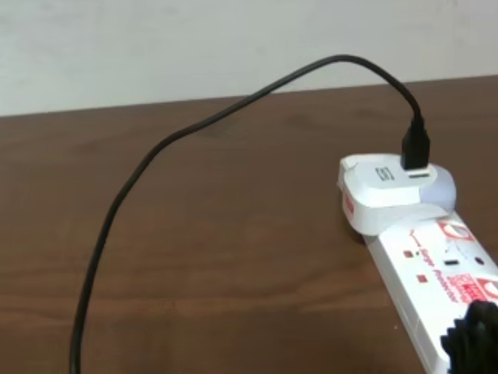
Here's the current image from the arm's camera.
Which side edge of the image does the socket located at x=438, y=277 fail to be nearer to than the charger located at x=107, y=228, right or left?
left
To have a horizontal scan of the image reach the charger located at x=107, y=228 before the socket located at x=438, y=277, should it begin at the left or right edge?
left
